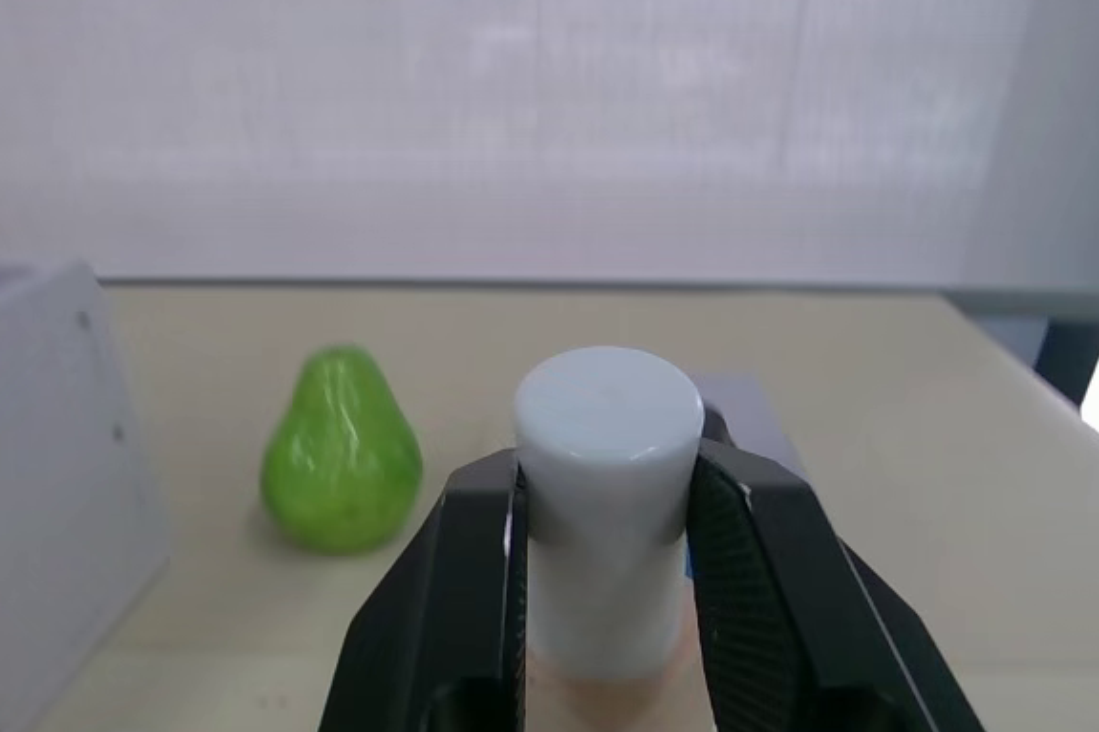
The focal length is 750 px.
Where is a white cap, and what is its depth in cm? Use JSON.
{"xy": [604, 423], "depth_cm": 9.1}
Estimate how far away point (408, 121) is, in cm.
64.7
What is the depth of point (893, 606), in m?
0.065
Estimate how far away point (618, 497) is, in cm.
8.8
